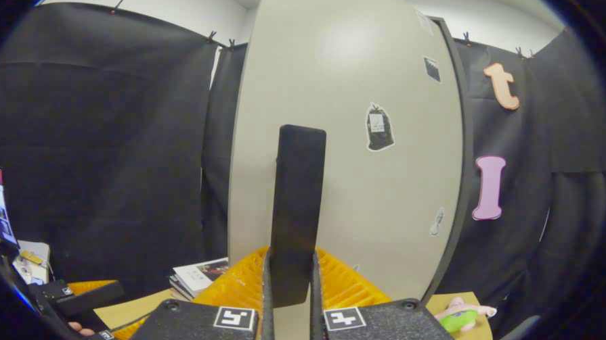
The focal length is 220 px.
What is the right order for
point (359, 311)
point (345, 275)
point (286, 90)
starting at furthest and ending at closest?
point (286, 90) > point (345, 275) > point (359, 311)

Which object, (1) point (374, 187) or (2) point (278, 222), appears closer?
(2) point (278, 222)

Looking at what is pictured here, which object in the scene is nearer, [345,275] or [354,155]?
[345,275]

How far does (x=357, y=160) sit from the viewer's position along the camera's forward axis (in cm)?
15.7

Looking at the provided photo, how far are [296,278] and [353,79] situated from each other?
16.7 centimetres

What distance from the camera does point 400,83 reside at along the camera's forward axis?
16.4 cm

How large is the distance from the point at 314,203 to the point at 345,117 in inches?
3.05

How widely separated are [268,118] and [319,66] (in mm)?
64

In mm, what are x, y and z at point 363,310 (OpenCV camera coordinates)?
(24, 61, 64)

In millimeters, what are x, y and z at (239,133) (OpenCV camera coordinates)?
(-42, -27, 136)

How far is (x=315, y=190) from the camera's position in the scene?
0.12 m

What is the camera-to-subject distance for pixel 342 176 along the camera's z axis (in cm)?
15.6

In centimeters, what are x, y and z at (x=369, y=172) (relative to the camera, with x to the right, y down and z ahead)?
(5.1, 0.2, 15.9)

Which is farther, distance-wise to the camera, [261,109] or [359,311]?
[261,109]

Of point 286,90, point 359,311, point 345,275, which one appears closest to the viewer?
point 359,311

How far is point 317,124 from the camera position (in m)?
0.15

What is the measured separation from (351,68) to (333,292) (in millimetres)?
174

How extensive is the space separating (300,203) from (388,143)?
0.308 feet

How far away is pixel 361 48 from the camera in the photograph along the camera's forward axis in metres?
0.16

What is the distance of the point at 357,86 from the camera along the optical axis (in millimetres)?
155

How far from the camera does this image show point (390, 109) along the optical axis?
6.35 inches

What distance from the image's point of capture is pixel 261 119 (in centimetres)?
13.7

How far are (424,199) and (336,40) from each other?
7.01 inches
